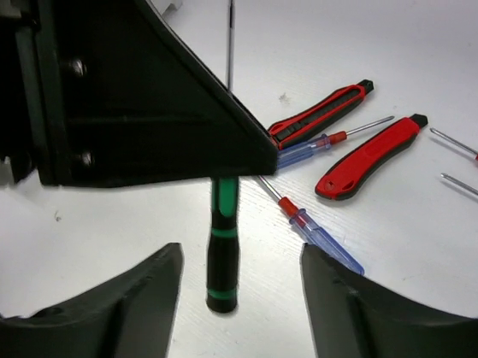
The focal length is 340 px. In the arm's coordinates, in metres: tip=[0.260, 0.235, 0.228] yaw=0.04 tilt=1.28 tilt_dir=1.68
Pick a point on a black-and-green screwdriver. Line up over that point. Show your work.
Black-and-green screwdriver: pixel (222, 254)
Going straight down, the gripper lands at: (241, 252)
Offset right in the image ≈ -0.008 m
Offset up in the image ≈ -0.001 m
Image right, in the arm's axes = (cos(yaw), sin(yaw)) = (cos(0.04), sin(0.04)) = (0.999, 0.040)
Image up, in the arm's axes = (-sin(yaw), cos(yaw)) = (-0.040, 0.999)
Move = offset right × image right + offset up × image up = -0.008 × (0.999, 0.040) + (-0.001) × (-0.040, 0.999) = (-0.008, -0.001) m
Target = tip + move = (0.260, 0.235) + (-0.008, -0.001) = (0.252, 0.234) m
Distance to move = √((-0.008)² + (-0.001)²) = 0.008 m
Already lined up (within 0.02 m)? 0.008 < 0.02, so yes
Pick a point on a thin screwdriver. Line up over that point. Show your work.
Thin screwdriver: pixel (314, 234)
Going straight down, the gripper lands at: (241, 252)
Offset right in the image ≈ 0.029 m
Offset up in the image ≈ 0.076 m
Image right, in the arm's axes = (cos(yaw), sin(yaw)) = (cos(0.04), sin(0.04)) = (0.999, 0.040)
Image up, in the arm's axes = (-sin(yaw), cos(yaw)) = (-0.040, 0.999)
Move = offset right × image right + offset up × image up = 0.029 × (0.999, 0.040) + 0.076 × (-0.040, 0.999) = (0.026, 0.077) m
Target = tip + move = (0.260, 0.235) + (0.026, 0.077) = (0.286, 0.312) m
Distance to move = √(0.026² + 0.077²) = 0.081 m
Already lined up (within 0.02 m)? 0.081 ≥ 0.02, so no
